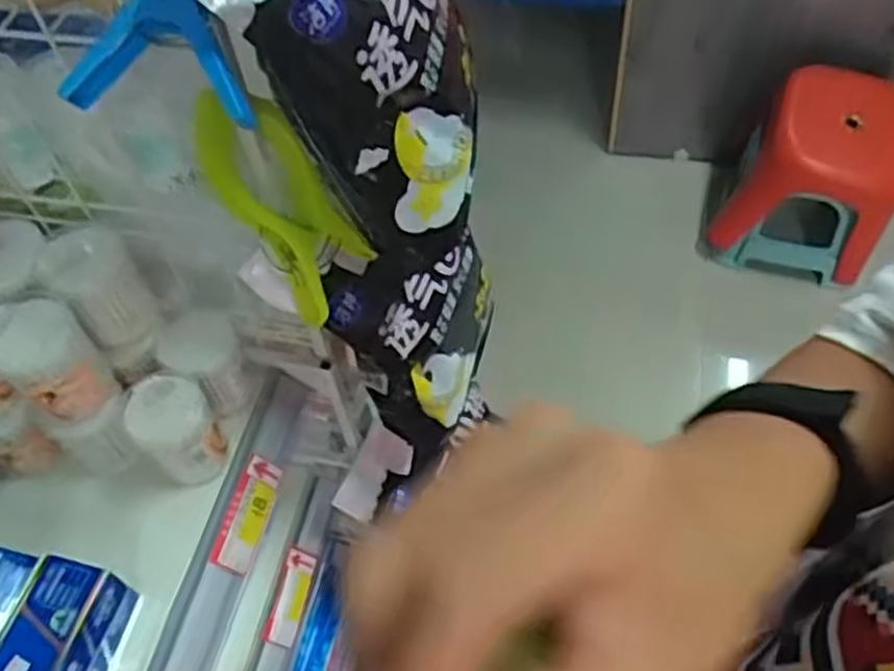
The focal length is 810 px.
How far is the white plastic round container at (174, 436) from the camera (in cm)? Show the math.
Endpoints: (143, 378), (209, 481)
Physical span ≈ 9.0 cm
Apparent span = √((209 - 143)² + (481 - 378)²) = 122 px
Distance from the camera = focal length × physical span / apparent span = 810 × 9.0 / 122 = 59.8 cm
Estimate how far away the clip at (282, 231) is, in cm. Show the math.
Endpoints: (194, 108), (329, 312)
Physical span ≈ 15.1 cm
Apparent span = √((329 - 194)² + (312 - 108)²) = 245 px
Distance from the camera = focal length × physical span / apparent span = 810 × 15.1 / 245 = 49.9 cm
